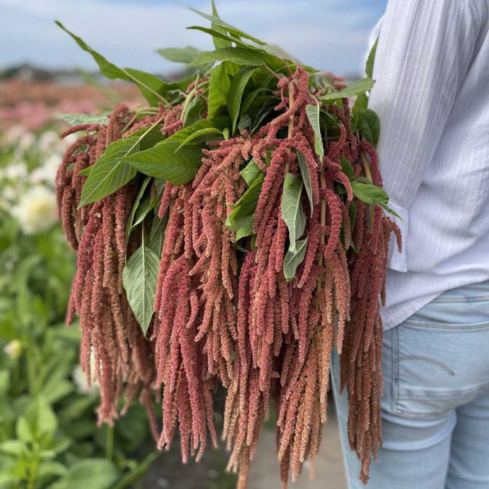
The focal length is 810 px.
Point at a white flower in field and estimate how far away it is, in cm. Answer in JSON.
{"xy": [36, 209], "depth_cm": 171.9}
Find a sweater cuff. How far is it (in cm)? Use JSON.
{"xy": [393, 251], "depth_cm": 92.3}
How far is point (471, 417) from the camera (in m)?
1.05
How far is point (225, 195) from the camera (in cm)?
80.9
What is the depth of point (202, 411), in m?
0.87
